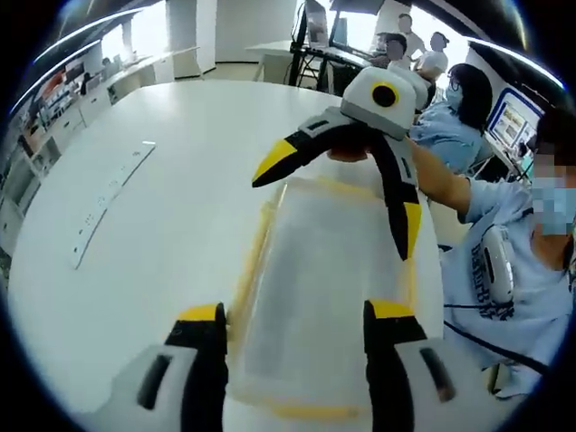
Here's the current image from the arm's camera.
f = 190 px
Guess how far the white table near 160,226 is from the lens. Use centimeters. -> I'd say 21.9 centimeters.
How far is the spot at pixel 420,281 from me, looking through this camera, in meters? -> 0.215 meters from the camera.
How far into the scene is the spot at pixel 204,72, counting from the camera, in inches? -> I'd estimate 115.2 inches.
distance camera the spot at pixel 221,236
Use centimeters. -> About 22.4 centimeters from the camera.
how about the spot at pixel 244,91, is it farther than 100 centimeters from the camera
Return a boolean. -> false
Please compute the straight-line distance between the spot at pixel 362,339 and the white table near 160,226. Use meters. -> 0.290 meters or so.
